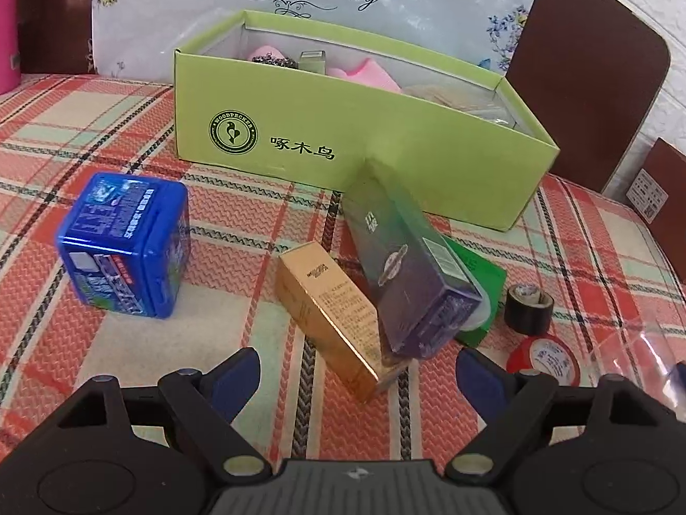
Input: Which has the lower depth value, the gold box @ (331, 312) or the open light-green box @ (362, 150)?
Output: I'd say the gold box.
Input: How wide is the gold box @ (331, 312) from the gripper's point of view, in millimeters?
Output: Somewhere near 37 mm.
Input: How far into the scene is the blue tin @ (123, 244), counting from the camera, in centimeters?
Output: Roughly 14.6 cm.
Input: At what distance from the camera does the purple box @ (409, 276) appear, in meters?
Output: Looks like 0.172 m.
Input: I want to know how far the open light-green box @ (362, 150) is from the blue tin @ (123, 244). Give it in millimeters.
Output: roughly 172 mm
